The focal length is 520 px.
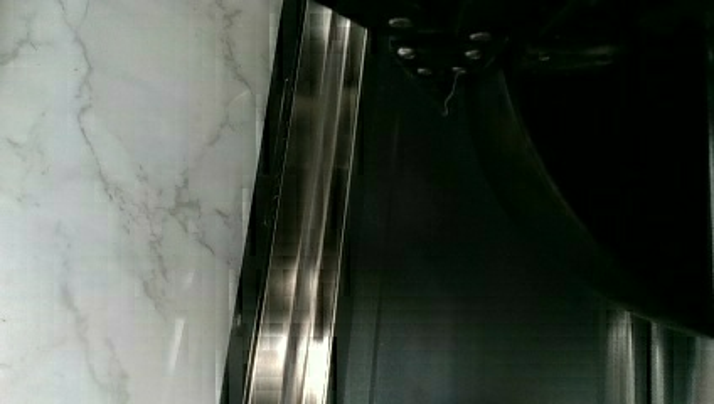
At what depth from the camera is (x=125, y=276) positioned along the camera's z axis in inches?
8.53

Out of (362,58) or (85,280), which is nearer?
(85,280)

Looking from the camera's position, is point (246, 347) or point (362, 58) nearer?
point (246, 347)

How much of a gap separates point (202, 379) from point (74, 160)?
106mm

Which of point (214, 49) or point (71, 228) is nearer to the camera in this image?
point (71, 228)

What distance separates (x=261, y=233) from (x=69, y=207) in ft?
0.254

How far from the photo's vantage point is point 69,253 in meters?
0.209

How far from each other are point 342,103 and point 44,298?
144 millimetres

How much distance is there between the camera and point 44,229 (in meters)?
0.207

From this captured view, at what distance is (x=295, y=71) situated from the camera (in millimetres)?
229

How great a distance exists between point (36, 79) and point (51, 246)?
2.71 inches

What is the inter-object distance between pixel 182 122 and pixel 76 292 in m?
0.084

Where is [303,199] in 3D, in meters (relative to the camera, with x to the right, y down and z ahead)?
(-0.026, 0.001, 0.223)

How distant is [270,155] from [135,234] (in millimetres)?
66

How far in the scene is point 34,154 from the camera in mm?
209

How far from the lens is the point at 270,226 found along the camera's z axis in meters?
0.219

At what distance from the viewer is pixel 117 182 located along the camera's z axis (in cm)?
22.1

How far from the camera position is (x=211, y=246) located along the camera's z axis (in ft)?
0.767

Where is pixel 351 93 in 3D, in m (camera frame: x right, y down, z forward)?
(-0.006, -0.047, 0.235)

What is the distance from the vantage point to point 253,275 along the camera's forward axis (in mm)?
215

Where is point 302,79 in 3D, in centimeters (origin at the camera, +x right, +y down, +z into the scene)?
(-2.8, -5.2, 22.9)
